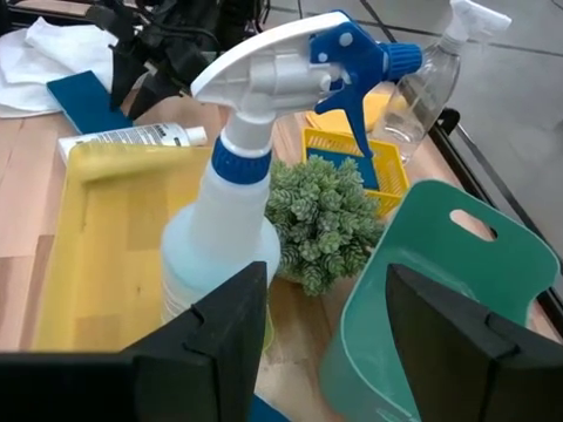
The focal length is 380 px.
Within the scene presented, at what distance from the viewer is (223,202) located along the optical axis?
0.721 feet

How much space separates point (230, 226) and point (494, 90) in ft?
11.607

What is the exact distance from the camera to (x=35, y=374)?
35 mm

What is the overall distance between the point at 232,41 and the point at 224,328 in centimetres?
69.7

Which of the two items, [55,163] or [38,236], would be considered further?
[55,163]

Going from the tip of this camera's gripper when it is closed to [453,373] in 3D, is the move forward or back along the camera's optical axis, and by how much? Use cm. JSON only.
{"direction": "back", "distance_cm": 4.1}

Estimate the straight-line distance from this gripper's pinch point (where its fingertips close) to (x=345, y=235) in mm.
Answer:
261

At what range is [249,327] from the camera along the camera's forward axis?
0.081 m

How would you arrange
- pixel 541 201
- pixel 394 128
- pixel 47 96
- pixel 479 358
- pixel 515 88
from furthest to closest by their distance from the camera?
1. pixel 515 88
2. pixel 541 201
3. pixel 394 128
4. pixel 47 96
5. pixel 479 358

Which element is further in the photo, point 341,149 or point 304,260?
point 341,149

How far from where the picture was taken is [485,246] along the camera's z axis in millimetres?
461

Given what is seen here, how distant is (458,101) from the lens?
2836 millimetres

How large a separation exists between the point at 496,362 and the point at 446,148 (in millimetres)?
708

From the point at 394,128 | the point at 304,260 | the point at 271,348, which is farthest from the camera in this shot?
the point at 394,128

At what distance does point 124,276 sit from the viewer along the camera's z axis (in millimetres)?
408

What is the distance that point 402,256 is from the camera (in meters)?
0.518

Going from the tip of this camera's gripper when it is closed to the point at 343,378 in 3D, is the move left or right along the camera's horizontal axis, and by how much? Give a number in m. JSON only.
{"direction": "right", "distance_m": 0.037}

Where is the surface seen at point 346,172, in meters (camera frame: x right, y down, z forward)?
(0.068, -0.039, 0.396)

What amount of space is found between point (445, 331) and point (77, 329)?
37.8 centimetres

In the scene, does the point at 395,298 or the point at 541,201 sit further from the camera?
the point at 541,201

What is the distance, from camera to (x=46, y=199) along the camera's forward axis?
0.446 meters

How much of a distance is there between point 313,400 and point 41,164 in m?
0.419

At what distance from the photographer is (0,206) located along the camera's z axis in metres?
0.426

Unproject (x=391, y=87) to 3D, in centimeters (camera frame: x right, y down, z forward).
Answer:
(23.6, -26.5, 81.4)

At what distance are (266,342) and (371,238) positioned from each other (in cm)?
14.0

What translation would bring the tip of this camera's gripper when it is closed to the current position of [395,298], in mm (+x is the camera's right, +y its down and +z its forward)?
(15, 3, -14)

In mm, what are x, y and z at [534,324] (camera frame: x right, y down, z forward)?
(336, 150, 493)
